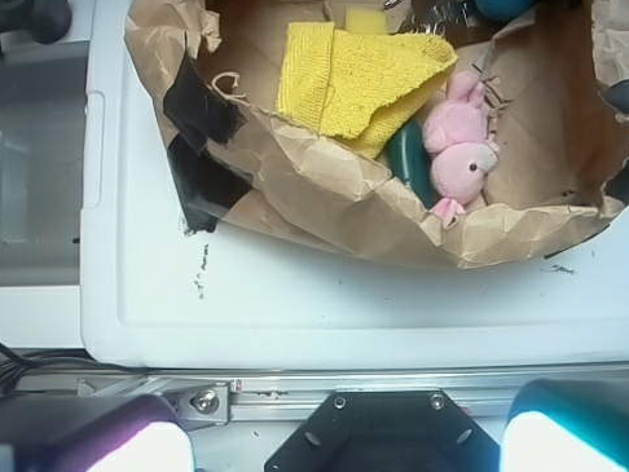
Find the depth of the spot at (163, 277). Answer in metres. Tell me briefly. About 0.280 meters.
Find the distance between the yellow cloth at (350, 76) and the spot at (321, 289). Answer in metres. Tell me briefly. They're about 0.129 meters apart.
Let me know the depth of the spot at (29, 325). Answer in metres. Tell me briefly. Around 0.284 meters.
